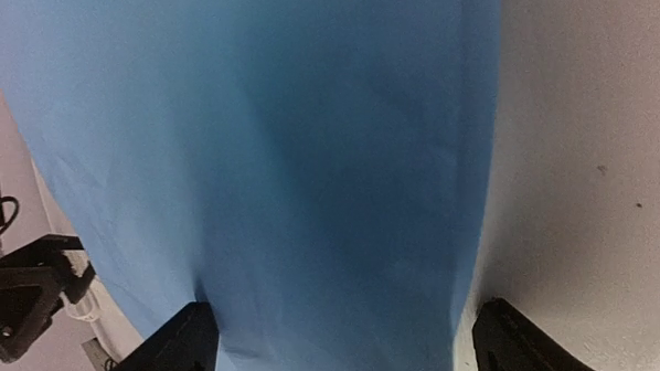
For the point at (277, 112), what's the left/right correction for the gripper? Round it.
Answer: 2 centimeters left
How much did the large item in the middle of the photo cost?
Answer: Can't tell from the photo.
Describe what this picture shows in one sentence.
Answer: A close-up, slightly blurry view of a large, smooth blue sheet-like item over a pale surface, with dark gripper tips at the bottom edge and a black object at the left.
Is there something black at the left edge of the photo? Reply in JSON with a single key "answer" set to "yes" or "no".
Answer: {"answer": "yes"}
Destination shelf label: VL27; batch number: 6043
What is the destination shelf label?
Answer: The destination shelf label is VL27.
